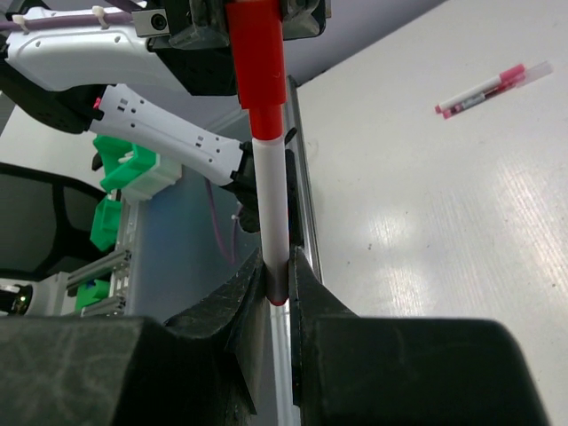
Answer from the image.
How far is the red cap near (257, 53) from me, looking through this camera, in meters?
The camera is 0.078 meters from the red cap near (257, 53).

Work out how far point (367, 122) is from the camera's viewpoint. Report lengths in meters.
It's about 0.606 meters away.

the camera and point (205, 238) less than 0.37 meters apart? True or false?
false

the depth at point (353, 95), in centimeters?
I'd estimate 64.6 centimeters.

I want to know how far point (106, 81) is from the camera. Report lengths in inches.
Approximately 12.7 inches.

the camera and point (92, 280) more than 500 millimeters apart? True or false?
true

